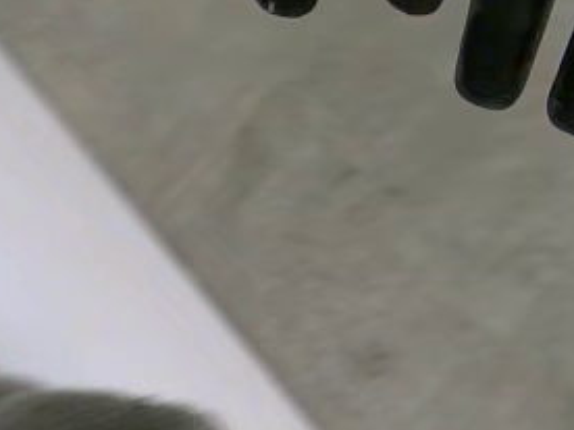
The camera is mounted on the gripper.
camera to the surface at (362,117) distance pls
Measure in metres. Reply in plain English. Answer: The depth is 0.602 m.
How far from the camera would you say the surface at (80,198) is? Measure in metres. Reply in plain English. Answer: Roughly 0.623 m.
Which one is closer up, the surface at (300,248) or the surface at (13,28)? Reply in plain English. Answer: The surface at (300,248) is in front.
What is the distance between the camera and the surface at (354,48)? Measure in metres. Reply in plain English. Answer: I'd say 0.606 m.
How far off is the surface at (306,362) from whoever took this picture? Measure in metres. Reply in plain English. Answer: I'd estimate 0.613 m.
Camera distance of the surface at (568,352)? Measure in metres. Reply in plain English. Answer: About 0.536 m.
How far is it from the surface at (300,248) over to the surface at (354,48)? Measure in metres. Reply in plain English. Answer: About 0.149 m.
